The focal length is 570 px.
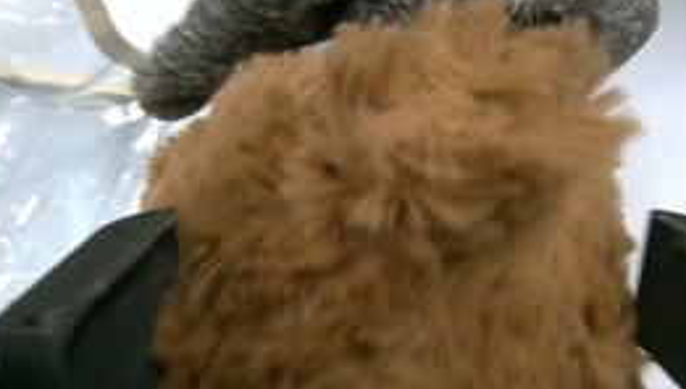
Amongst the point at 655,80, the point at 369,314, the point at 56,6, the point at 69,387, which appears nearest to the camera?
the point at 69,387

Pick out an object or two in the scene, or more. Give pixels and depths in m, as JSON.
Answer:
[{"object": "brown plush toy", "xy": [392, 279], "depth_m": 0.084}]

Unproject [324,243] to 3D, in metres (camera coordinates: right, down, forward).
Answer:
(-0.003, 0.007, 0.086)

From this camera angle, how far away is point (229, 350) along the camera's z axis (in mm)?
87

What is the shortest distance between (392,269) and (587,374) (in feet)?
0.12

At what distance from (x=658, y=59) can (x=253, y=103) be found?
264mm

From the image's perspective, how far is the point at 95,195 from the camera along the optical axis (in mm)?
282

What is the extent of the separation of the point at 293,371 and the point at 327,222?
0.02 meters

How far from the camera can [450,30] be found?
9.7cm

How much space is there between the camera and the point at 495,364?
8.5 centimetres

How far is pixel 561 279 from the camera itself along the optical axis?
91mm

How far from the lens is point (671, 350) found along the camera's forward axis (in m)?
0.09

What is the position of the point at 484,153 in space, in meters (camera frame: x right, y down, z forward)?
(0.021, -0.006, 0.084)

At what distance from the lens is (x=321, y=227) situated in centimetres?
8.7

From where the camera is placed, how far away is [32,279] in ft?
0.86

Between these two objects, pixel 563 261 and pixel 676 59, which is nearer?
pixel 563 261

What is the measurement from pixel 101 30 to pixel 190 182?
157 millimetres

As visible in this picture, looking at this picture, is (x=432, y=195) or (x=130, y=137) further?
(x=130, y=137)
